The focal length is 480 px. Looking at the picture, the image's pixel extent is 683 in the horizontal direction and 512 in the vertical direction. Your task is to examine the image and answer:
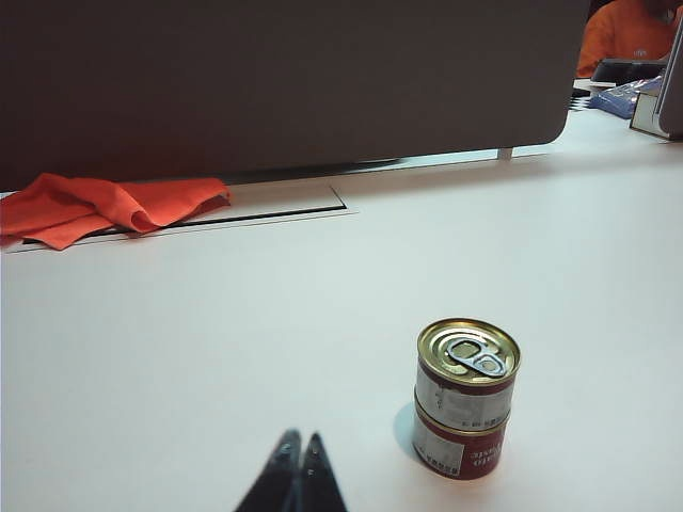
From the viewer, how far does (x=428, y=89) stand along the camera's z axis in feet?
2.33

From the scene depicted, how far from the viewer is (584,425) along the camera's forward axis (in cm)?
30.8

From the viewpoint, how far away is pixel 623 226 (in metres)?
0.57

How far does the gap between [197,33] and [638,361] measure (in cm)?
58.4

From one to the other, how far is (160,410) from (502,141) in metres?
0.66

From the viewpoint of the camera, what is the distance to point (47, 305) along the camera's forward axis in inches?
17.07

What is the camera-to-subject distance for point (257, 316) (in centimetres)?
41.6

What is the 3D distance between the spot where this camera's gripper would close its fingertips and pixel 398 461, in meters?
0.21

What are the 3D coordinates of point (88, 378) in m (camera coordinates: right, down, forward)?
(-0.188, 0.087, 0.350)

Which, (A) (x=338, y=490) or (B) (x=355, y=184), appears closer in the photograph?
(A) (x=338, y=490)

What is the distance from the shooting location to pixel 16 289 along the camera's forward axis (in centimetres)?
45.9

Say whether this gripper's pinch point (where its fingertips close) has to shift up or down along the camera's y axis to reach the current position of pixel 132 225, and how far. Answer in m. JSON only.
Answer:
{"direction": "up", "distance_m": 0.074}

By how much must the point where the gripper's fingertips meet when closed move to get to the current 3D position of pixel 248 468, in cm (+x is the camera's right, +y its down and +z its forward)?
(-5.0, 8.4, 18.6)

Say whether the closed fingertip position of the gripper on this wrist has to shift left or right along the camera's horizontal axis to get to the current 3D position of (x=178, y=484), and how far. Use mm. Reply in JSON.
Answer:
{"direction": "left", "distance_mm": 87}

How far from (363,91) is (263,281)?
0.35 meters

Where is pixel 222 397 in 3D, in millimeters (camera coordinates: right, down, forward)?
(-87, 96, 331)

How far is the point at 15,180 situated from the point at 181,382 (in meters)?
0.47

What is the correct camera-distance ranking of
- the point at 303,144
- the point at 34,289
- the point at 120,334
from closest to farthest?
the point at 120,334, the point at 34,289, the point at 303,144

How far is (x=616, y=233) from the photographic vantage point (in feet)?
1.83

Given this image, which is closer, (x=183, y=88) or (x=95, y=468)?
(x=95, y=468)

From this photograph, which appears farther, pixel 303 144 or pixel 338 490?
pixel 303 144

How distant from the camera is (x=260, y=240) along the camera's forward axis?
54.8 cm

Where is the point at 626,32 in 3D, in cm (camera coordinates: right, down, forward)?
(96.8, -78.9, 170.2)

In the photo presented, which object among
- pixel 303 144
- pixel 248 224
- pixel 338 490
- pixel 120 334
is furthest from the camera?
pixel 303 144

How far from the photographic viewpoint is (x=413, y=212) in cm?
61.6

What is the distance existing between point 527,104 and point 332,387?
0.61m

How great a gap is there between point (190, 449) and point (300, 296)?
6.99 inches
